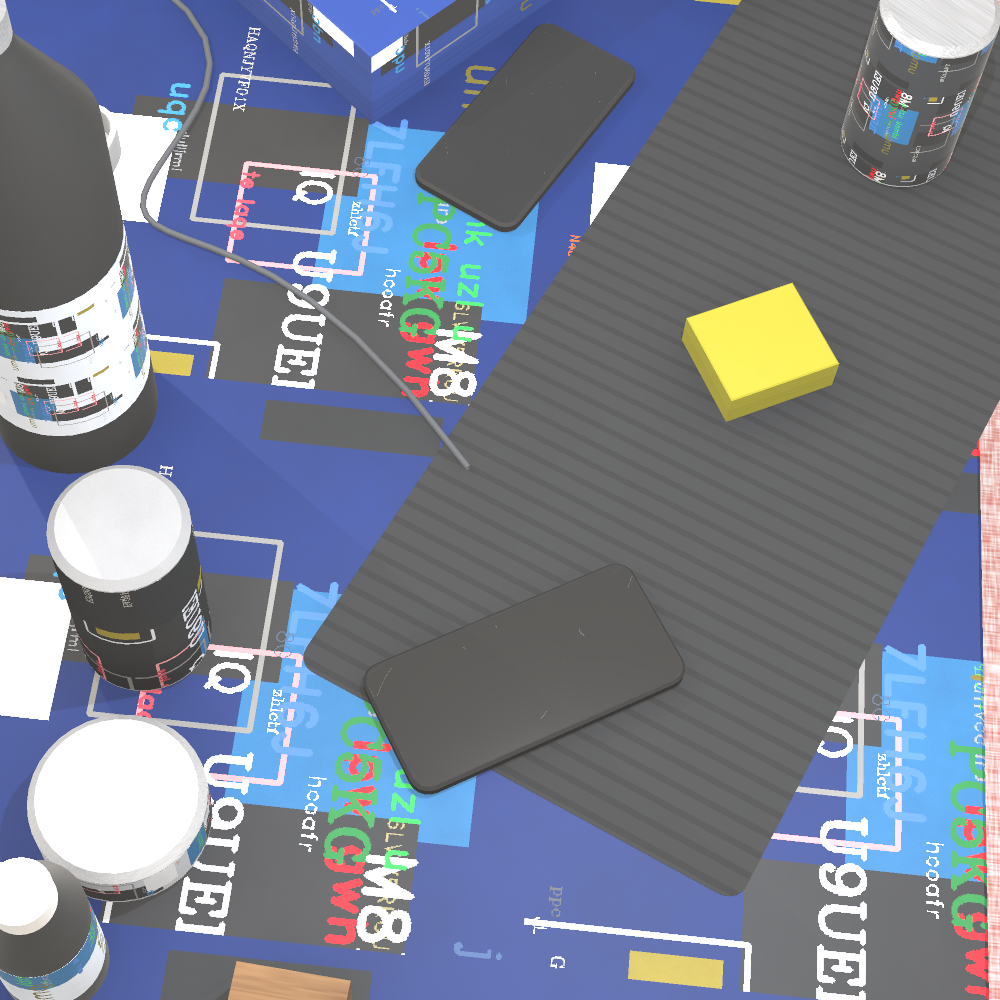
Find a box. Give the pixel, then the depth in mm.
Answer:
[759, 351], 1116 mm

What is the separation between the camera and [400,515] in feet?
3.56

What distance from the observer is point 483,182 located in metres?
1.18

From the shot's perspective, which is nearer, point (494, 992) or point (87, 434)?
point (494, 992)

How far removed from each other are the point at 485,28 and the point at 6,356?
390 millimetres

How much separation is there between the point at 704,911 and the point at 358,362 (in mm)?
355

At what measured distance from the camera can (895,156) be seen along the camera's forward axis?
1.17 metres

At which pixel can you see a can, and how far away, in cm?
[916,87], 112.1 cm

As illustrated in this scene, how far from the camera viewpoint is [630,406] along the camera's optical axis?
1.12 metres

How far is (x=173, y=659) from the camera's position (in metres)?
1.01

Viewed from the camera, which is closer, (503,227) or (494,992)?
(494,992)

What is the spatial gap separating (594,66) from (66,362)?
0.40 m

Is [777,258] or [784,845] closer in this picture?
[784,845]

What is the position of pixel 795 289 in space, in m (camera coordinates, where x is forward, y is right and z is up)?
(1.136, 0.164, 0.117)

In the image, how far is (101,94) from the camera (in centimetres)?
121.2

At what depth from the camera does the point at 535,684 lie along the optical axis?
1034 mm

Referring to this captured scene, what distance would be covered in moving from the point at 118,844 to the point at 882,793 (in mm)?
375

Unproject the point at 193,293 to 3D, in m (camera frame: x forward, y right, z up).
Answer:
(1.148, -0.171, 0.116)

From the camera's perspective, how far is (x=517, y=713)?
102.6 centimetres
